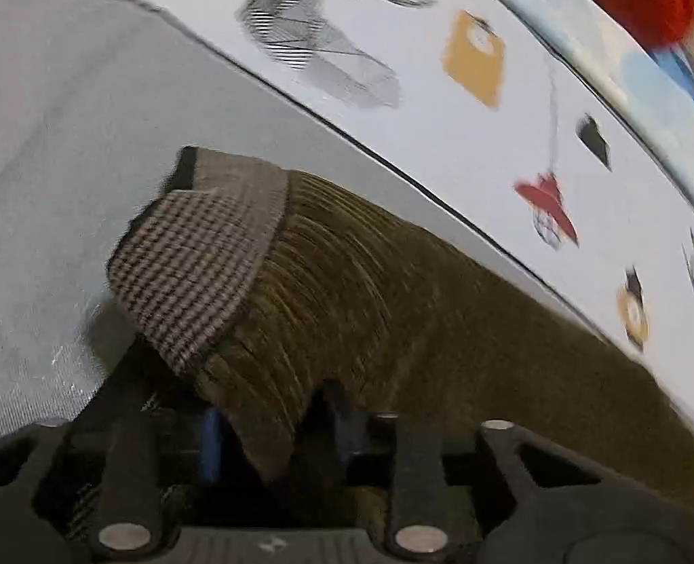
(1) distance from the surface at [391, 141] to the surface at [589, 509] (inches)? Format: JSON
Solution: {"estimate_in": 10.9}
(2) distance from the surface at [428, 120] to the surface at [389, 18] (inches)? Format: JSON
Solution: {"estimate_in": 3.9}
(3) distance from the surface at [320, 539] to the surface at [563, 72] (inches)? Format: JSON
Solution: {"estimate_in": 22.6}
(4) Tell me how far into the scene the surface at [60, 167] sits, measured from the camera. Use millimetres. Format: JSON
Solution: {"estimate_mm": 200}
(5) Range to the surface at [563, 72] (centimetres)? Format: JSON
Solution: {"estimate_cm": 50.3}
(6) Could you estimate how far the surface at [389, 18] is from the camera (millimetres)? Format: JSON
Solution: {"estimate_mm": 362}
